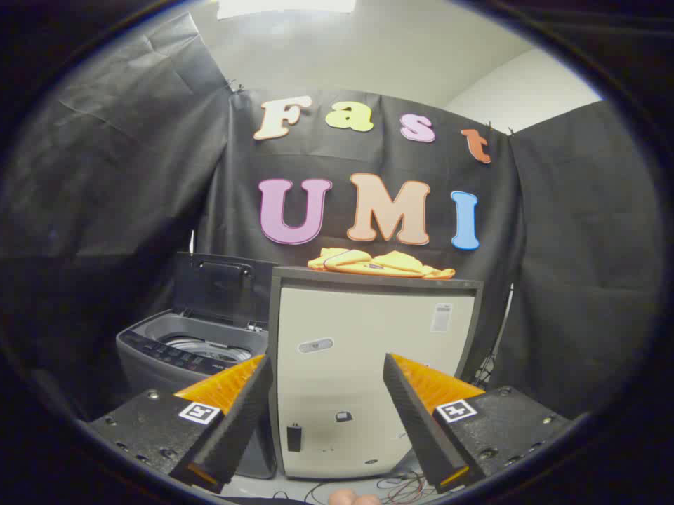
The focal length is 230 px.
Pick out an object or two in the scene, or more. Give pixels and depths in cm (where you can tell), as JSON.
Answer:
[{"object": "clothes", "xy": [381, 264]}, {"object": "pale cabinet", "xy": [371, 351], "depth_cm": 35.5}, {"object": "washing machine", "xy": [188, 357], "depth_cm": 37.8}]

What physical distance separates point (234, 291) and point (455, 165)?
1104 mm

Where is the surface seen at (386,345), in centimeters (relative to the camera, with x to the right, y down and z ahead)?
(8.5, 18.1, 35.7)

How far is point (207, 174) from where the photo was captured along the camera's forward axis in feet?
2.62

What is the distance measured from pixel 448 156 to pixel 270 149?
83.0cm

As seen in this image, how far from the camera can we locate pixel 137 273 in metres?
0.53

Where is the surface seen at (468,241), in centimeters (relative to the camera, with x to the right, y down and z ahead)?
(58.7, -6.1, 90.9)

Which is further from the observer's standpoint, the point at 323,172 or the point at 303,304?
the point at 323,172

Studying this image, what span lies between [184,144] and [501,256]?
1.49 metres

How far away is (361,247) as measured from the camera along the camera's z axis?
0.89 metres

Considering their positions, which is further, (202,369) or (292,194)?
(292,194)

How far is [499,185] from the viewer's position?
0.93 metres

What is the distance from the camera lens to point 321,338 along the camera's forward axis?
1.141ft

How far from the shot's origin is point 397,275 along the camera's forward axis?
0.37m

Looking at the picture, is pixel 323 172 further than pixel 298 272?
Yes

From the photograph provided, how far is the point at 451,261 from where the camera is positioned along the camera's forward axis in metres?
0.91

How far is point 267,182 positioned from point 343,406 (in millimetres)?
929

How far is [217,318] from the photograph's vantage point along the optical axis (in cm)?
61.8
